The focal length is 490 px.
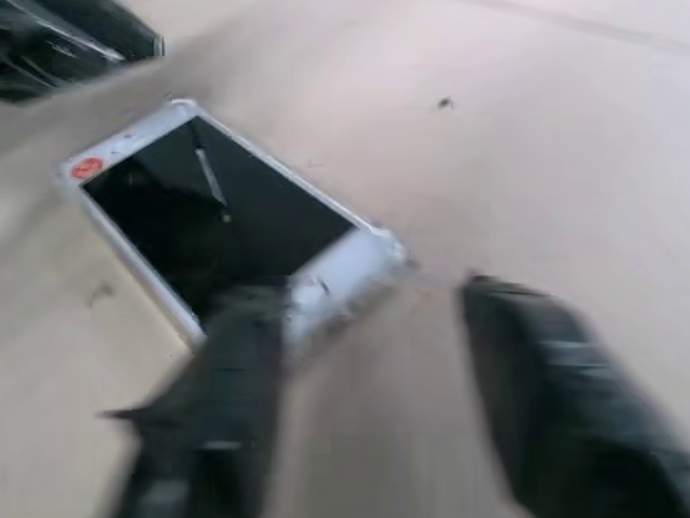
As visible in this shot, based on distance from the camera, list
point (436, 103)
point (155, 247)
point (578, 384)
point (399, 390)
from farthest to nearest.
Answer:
1. point (436, 103)
2. point (155, 247)
3. point (399, 390)
4. point (578, 384)

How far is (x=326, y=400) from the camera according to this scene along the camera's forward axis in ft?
0.35

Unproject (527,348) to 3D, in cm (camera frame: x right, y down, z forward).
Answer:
(2.6, 1.2, 7.0)

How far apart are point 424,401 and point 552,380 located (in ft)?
0.14

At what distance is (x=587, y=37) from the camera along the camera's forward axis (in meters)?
0.18

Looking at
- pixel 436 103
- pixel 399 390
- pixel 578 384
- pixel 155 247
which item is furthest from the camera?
pixel 436 103

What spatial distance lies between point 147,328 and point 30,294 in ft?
0.14

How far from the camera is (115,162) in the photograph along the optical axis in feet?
0.53

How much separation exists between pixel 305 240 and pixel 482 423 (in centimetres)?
6.2

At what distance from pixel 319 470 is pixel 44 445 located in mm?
68

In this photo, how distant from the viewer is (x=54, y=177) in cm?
17.6

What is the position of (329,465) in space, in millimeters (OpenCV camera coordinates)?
(-3, 40, 96)

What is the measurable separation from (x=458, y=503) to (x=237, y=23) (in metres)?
0.22

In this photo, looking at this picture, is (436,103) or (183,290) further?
(436,103)

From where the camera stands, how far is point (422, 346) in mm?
112

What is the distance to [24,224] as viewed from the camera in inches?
6.39

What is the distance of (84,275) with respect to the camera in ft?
0.48

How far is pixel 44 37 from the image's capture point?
10.8 centimetres

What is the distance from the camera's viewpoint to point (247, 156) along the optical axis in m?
0.16

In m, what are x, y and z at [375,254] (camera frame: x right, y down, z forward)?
(0.008, -0.001, 0.124)

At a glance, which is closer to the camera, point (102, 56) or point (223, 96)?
point (102, 56)

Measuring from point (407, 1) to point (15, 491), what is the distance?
226 millimetres

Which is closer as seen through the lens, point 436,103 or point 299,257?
point 299,257
